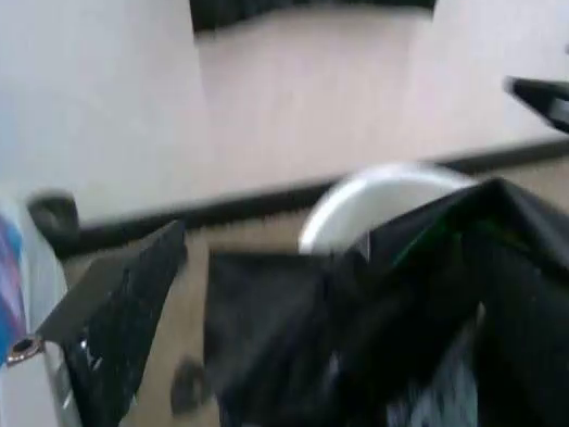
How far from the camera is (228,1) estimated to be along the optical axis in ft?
1.250

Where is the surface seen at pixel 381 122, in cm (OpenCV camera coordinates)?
(16.8, -11.7, 60.6)

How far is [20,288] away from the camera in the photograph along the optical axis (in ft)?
1.351

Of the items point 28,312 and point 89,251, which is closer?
point 28,312

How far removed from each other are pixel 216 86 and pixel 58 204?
281mm

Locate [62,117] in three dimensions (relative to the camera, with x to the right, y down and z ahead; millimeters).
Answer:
(-289, -93, 466)

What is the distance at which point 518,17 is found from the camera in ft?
1.808

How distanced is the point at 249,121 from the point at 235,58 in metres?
0.081

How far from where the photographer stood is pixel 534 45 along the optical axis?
0.592 m

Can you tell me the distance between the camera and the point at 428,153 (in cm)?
67.9

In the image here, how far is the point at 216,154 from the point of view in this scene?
56.1cm

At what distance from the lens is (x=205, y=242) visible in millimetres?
630

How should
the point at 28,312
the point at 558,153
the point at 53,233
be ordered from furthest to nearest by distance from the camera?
the point at 558,153 > the point at 53,233 > the point at 28,312

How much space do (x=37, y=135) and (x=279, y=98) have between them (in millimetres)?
328

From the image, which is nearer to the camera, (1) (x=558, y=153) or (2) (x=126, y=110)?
(2) (x=126, y=110)

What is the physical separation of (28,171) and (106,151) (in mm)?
105

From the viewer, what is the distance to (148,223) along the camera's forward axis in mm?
601

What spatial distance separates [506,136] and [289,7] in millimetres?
532

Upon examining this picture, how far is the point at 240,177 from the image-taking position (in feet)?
1.968

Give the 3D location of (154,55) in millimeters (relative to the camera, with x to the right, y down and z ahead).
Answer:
(-163, -148, 452)

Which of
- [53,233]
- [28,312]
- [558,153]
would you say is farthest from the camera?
[558,153]

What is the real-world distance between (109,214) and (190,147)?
0.164m
